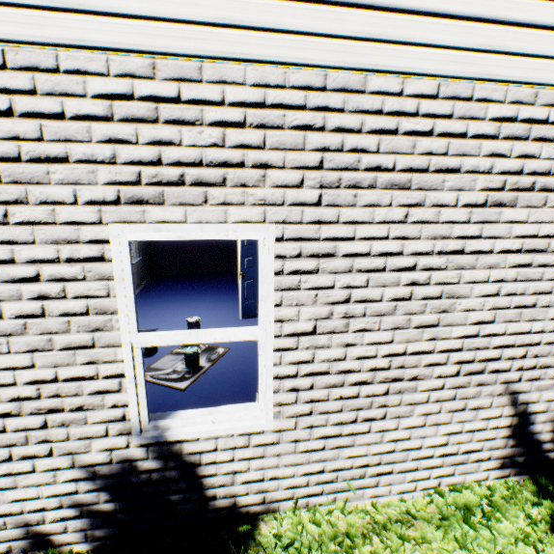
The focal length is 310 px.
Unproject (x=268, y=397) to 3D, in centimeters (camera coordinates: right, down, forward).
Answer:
(-7, 92, 236)

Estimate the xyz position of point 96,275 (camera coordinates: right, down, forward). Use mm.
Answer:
(-1150, -9, 1951)

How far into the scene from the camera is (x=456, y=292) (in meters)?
2.46

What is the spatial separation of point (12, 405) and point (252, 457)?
174 centimetres

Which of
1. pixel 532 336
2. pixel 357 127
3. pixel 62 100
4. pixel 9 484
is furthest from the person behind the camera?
pixel 532 336

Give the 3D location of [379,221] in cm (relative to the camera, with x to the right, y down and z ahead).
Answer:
(73, -39, 221)

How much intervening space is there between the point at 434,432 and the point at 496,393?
65cm

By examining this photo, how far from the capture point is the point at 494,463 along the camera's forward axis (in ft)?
9.78

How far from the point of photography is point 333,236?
2.17 meters

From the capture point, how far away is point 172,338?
2125mm

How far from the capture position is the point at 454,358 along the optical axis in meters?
2.61

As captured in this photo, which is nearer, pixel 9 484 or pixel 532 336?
pixel 9 484

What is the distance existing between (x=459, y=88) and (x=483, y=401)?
2544mm

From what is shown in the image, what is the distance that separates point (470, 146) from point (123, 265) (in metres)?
2.51

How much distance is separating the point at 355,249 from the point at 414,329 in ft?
2.78

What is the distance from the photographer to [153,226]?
193 cm

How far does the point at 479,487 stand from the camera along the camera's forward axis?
2903mm

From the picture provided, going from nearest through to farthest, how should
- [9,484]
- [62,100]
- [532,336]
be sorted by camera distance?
[62,100] < [9,484] < [532,336]

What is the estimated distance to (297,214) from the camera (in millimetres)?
2092

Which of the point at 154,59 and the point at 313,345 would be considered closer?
the point at 154,59

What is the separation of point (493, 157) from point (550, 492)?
3.14 m

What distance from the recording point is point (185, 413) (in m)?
2.53

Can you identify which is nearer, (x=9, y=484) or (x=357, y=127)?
(x=357, y=127)
